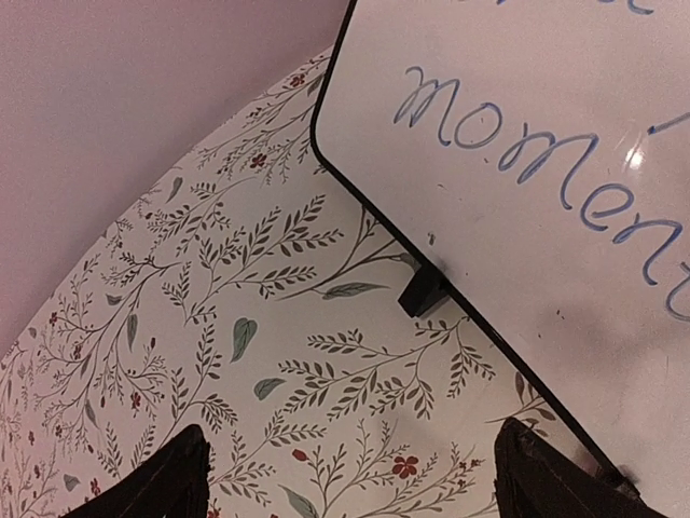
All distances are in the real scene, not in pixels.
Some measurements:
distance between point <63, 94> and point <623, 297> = 395 mm.
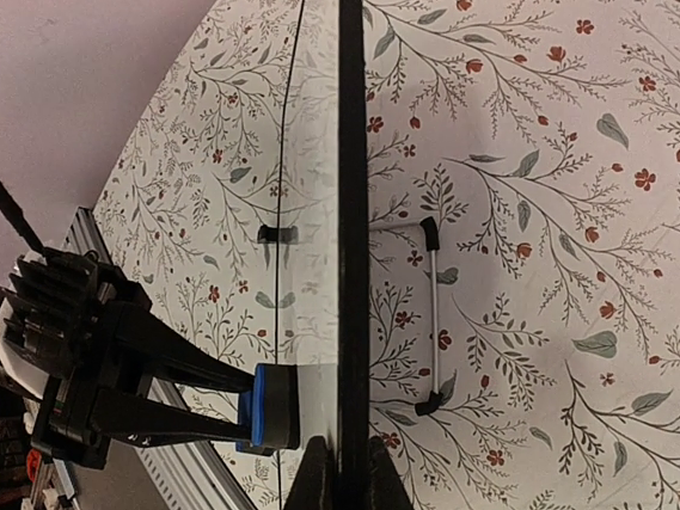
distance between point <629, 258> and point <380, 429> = 237 mm.
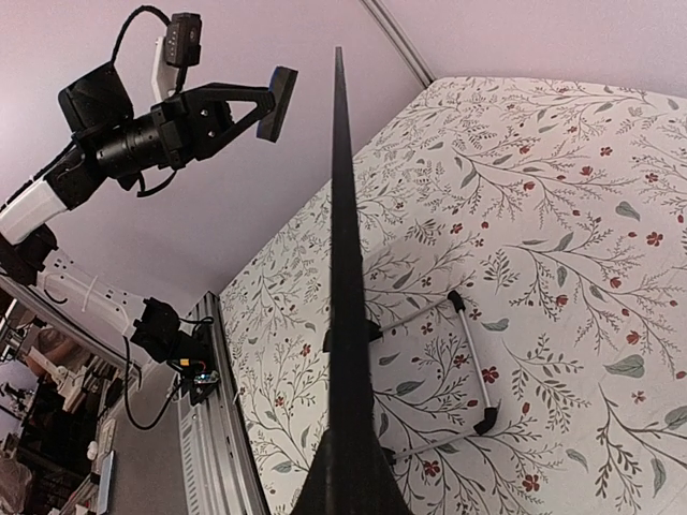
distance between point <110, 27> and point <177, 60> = 473 mm.
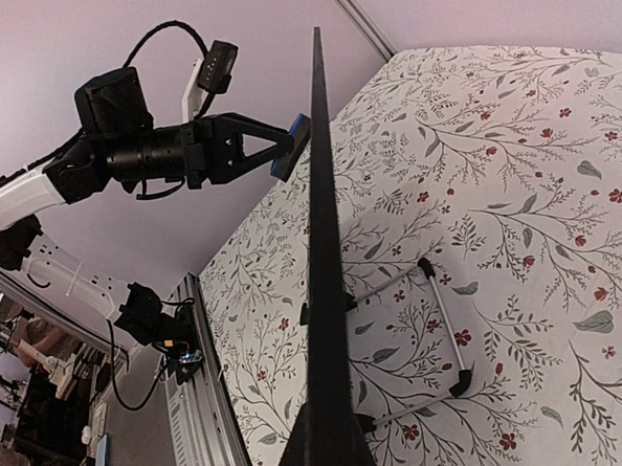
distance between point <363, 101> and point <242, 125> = 455 mm.
